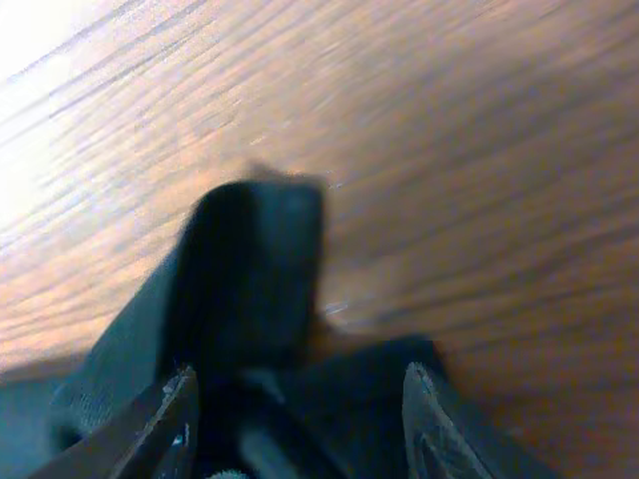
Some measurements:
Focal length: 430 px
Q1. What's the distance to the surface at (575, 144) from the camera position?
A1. about 8.7 cm

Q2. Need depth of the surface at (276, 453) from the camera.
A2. about 10.9 cm

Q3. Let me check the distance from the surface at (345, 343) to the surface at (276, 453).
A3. about 3.3 cm

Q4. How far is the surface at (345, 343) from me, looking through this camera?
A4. about 10.8 cm

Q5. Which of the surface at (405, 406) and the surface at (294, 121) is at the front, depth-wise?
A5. the surface at (405, 406)

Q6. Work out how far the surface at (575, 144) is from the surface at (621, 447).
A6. about 5.7 cm

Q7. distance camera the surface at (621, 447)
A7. about 8.0 cm

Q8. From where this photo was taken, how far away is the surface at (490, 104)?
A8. about 9.5 cm

